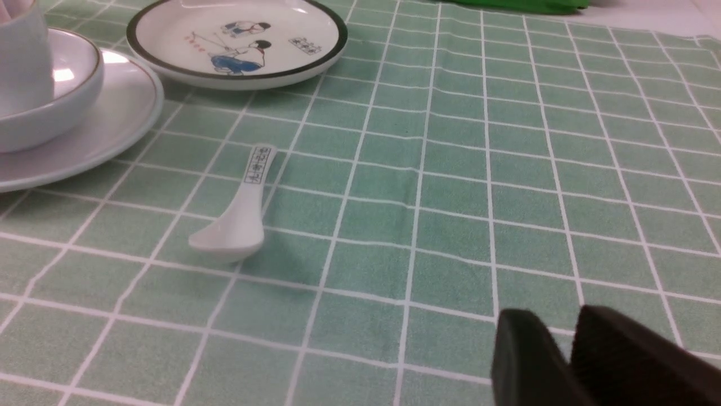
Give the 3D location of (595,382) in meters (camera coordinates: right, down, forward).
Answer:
(0.045, 0.034, 0.103)

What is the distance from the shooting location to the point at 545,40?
547 mm

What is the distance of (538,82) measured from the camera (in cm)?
47.6

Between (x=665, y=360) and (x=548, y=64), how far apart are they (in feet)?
1.545

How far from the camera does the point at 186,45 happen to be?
1.515 ft

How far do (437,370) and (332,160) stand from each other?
0.568ft

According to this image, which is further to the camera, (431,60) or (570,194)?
(431,60)

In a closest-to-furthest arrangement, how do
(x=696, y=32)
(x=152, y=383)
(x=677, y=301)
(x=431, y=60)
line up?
(x=152, y=383) → (x=677, y=301) → (x=431, y=60) → (x=696, y=32)

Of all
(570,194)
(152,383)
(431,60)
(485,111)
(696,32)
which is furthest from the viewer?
(696,32)

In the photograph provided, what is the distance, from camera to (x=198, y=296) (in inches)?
10.62

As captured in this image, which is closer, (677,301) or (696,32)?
(677,301)

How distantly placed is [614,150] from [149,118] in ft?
1.140

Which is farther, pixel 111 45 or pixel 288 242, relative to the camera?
pixel 111 45

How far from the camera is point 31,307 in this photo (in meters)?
0.257

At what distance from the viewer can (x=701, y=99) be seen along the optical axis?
47.6cm

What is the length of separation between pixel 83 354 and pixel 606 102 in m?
0.441

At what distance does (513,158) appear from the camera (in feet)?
1.263

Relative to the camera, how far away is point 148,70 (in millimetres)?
391

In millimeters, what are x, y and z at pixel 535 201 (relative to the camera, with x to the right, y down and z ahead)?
(113, -8, 350)

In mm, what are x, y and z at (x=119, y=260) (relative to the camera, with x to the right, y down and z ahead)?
(-139, 26, 283)

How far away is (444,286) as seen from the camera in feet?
0.947

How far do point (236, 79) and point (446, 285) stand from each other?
23.1cm

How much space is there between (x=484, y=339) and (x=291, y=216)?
0.137m
